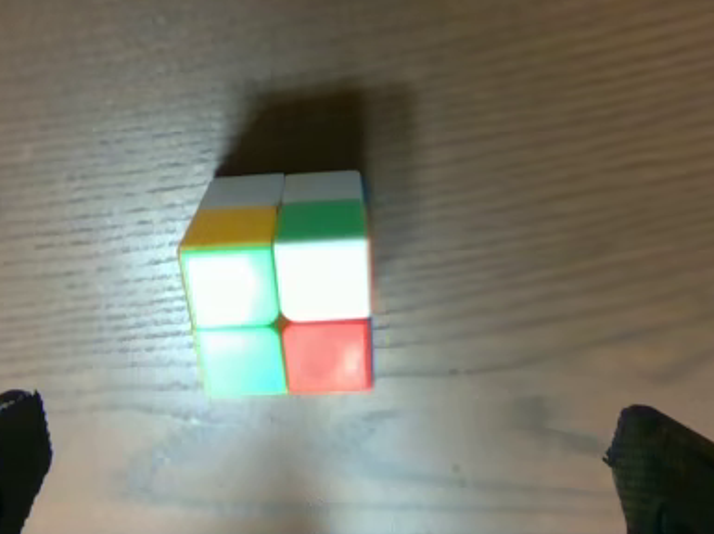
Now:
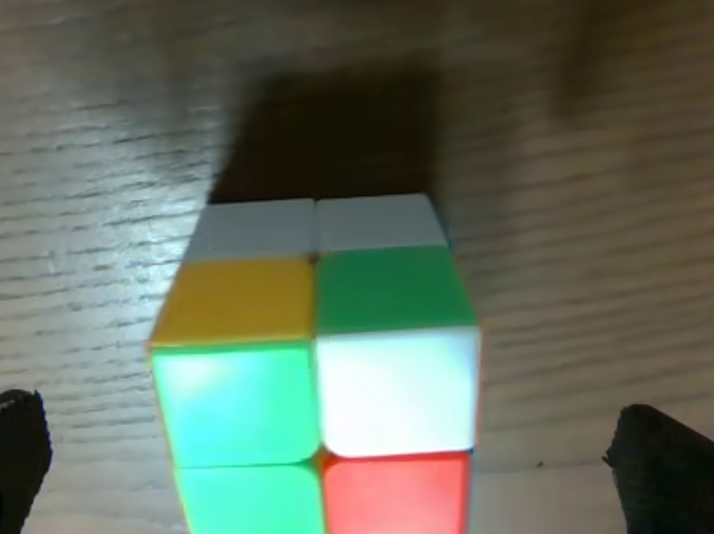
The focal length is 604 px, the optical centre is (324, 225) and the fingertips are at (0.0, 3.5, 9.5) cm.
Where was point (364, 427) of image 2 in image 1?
[304, 300]
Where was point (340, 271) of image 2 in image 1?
[293, 212]
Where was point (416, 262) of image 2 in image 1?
[340, 207]
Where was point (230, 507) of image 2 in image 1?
[228, 357]
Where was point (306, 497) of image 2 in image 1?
[273, 350]
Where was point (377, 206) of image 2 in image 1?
[324, 178]
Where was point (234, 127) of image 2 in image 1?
[231, 126]
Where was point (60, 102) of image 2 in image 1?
[120, 111]
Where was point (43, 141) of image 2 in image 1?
[107, 136]
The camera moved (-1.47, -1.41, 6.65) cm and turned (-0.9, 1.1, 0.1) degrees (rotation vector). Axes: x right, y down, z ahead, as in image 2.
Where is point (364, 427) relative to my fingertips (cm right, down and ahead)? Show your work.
Same point in image 1: (304, 300)
Lens distortion: small
With the camera's turn undone = (304, 300) rotated by (0.9, -1.1, -0.1) degrees = (293, 290)
Disparity in y = 290 − 427 = -137 px
Pixels from centre = 290 − 225 = 65 px
Depth = (focal length × move down − pixels from centre × move ahead) ÷ disparity = (604 × (-1.41) − 65 × 6.65) ÷ (-137) = (-851.64 − 432.25) ÷ (-137) = -1283.89 ÷ (-137) = 9.4 cm
Right of the camera = (x − centre x) × depth ÷ focal length = (364 − 324) × 9.4 ÷ 604 = 0.6 cm
Down from the camera = (y − centre y) × depth ÷ focal length = (427 − 225) × 9.4 ÷ 604 = 3.1 cm
From the fingertips = (right, down, depth) − fingertips = (0.6, 3.1, 9.4) − (0.0, 3.5, 9.5) = (0.6, -0.4, -0.1) cm
Between the fingers? yes
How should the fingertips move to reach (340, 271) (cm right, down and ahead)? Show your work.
Same point in image 1: (293, 212)
Lens distortion: small
With the camera's turn undone = (293, 212) rotated by (0.9, -1.1, -0.1) degrees = (281, 203)
Disparity in y = 203 − 271 = -68 px
Pixels from centre = 203 − 225 = -22 px
Depth = (focal length × move down − pixels from centre × move ahead) ÷ disparity = (604 × (-1.41) − (-22) × 6.65) ÷ (-68) = (-851.64 − (-146.3)) ÷ (-68) = -705.34 ÷ (-68) = 10.4 cm
Right of the camera = (x − centre x) × depth ÷ focal length = (340 − 324) × 10.4 ÷ 604 = 0.3 cm
Down from the camera = (y − centre y) × depth ÷ focal length = (271 − 225) × 10.4 ÷ 604 = 0.8 cm
From the fingertips = (right, down, depth) − fingertips = (0.3, 0.8, 10.4) − (0.0, 3.5, 9.5) = (0.3, -2.7, 0.9) cm
Between the fingers? no
